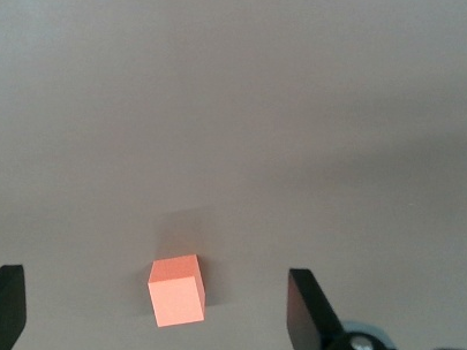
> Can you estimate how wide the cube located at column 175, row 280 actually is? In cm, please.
6.9 cm.
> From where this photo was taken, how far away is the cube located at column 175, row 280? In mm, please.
560 mm.
